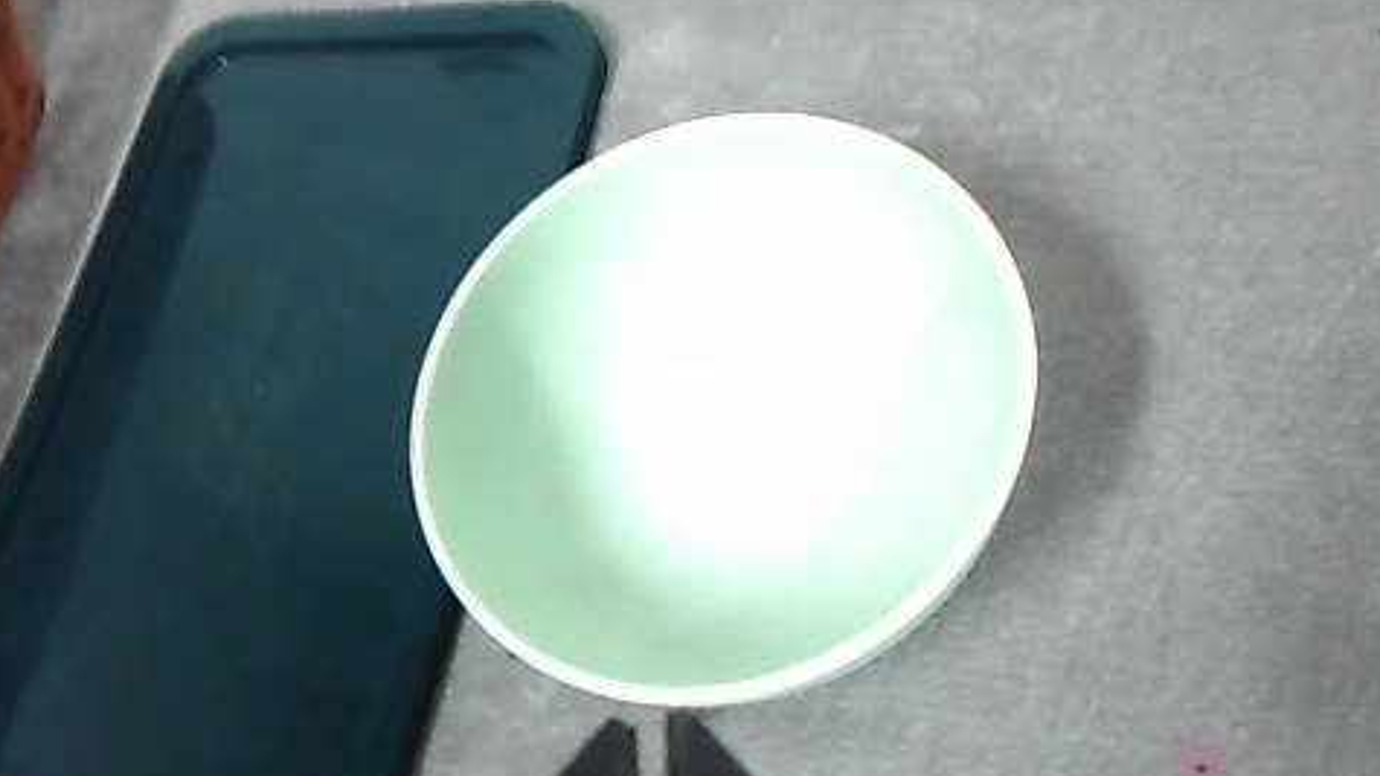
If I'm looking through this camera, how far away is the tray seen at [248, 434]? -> Close to 37.9cm.
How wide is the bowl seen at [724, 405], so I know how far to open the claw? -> I'd say 13.6cm.
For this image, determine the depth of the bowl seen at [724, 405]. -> That's 34.1cm.
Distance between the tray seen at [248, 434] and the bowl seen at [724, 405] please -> I'd say 14.1cm.
